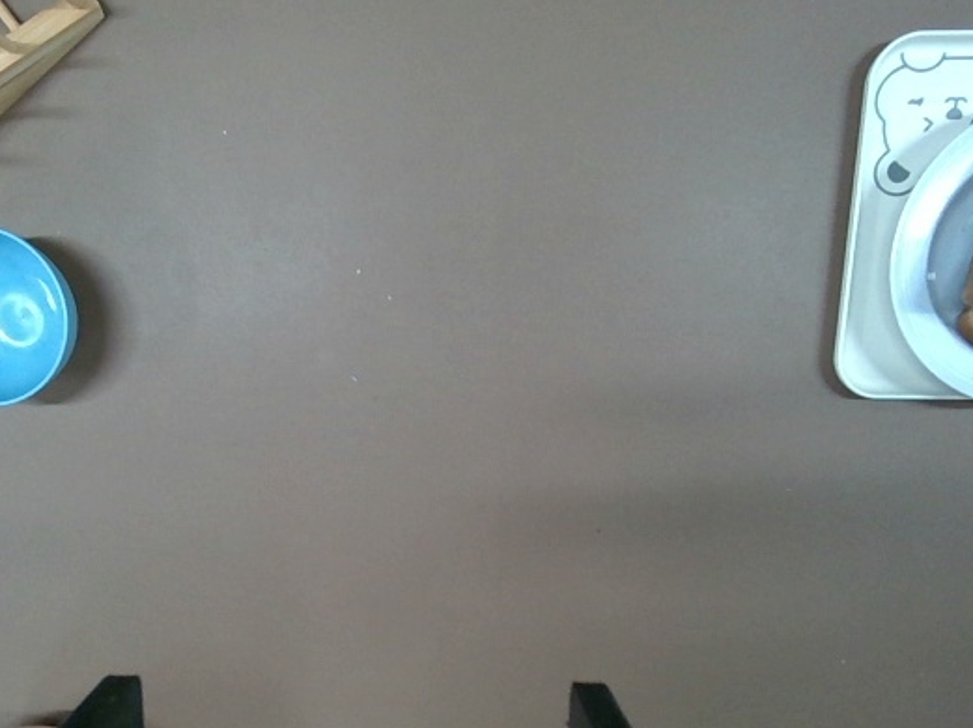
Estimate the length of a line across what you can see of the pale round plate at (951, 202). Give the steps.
Real size ≈ 16.7 cm
Edge pixels: (942, 152), (942, 379)
Size in pixels = 379 − 152 = 227 px
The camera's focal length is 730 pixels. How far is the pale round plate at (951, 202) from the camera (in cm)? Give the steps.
Depth = focal length × real size / size in pixels = 730 × 16.7 / 227 = 53.7 cm
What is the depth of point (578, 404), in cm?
58.7
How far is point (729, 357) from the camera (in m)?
0.576
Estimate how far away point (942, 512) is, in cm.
59.0
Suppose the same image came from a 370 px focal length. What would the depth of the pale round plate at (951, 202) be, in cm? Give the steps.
Depth = focal length × real size / size in pixels = 370 × 16.7 / 227 = 27.2 cm
